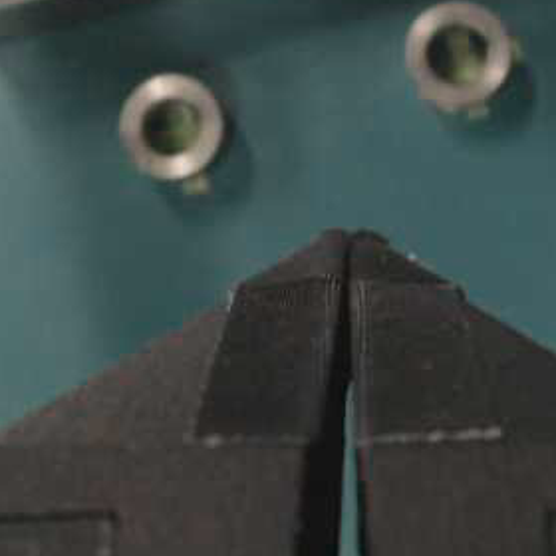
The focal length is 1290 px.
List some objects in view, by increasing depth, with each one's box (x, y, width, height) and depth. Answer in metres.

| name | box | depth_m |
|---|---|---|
| silver metal ring | [407, 2, 109, 111] | 0.314 |
| silver metal ring | [119, 73, 105, 110] | 0.319 |

